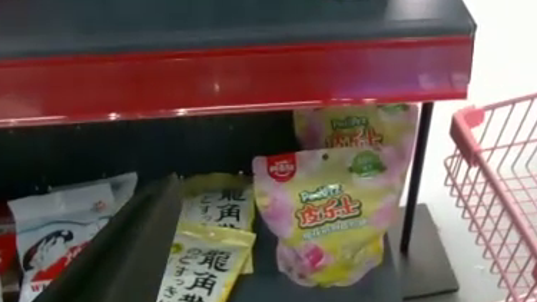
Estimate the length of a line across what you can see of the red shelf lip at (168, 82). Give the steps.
Real size ≈ 3.9 cm
Edges: (167, 51), (171, 115)
Size in pixels = √((171 - 167)² + (115 - 51)²) = 64 px
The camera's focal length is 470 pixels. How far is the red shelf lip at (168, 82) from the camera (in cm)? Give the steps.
Distance = focal length · real size / size in pixels = 470 · 3.9 / 64 = 28.6 cm
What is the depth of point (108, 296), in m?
0.08
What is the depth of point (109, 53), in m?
0.28
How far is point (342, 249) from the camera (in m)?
0.59
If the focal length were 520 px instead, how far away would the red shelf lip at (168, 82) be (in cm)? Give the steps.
Distance = focal length · real size / size in pixels = 520 · 3.9 / 64 = 31.7 cm
